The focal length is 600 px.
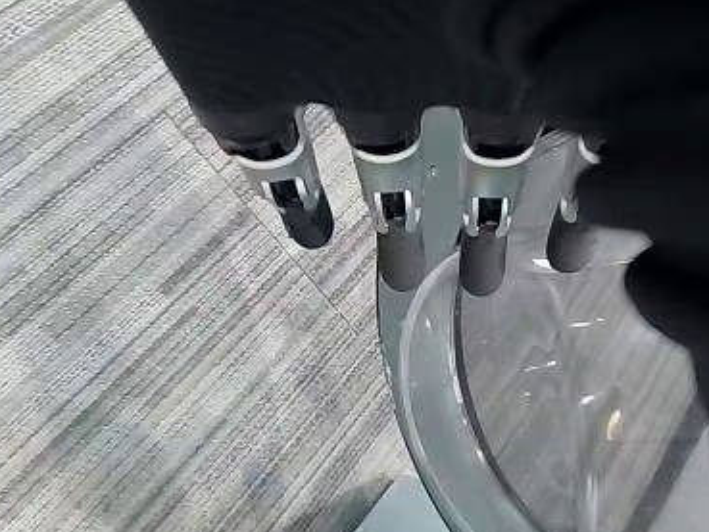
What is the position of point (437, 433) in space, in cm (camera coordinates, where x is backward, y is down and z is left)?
(-40.9, 11.8, -5.7)

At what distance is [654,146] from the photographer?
60 mm

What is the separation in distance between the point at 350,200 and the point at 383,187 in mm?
562

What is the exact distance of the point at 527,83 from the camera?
0.238ft

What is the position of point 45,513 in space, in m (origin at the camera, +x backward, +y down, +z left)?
(-0.559, 0.223, 0.273)

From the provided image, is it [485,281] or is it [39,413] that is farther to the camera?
[39,413]

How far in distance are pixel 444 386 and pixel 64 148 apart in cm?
41.6

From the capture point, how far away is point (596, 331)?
32.9 centimetres

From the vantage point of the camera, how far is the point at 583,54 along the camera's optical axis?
62mm

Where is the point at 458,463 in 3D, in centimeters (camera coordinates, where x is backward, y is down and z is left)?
(-40.2, 13.9, -7.2)

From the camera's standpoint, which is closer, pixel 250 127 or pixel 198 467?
pixel 250 127

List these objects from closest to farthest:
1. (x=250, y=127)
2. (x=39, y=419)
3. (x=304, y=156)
(x=250, y=127) → (x=304, y=156) → (x=39, y=419)

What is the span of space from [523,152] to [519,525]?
1.053 ft

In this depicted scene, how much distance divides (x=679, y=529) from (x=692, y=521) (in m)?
0.010

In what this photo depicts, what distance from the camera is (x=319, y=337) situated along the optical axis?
2.252ft

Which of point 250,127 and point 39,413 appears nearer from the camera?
point 250,127

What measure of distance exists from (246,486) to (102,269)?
255mm

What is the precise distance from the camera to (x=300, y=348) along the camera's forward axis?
676 mm

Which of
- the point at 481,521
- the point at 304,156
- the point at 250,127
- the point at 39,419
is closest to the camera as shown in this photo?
the point at 250,127

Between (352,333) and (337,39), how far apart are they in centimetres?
63.5

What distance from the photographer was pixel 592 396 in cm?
33.7

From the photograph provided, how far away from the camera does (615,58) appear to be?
59 mm

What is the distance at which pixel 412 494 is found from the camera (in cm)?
61.1
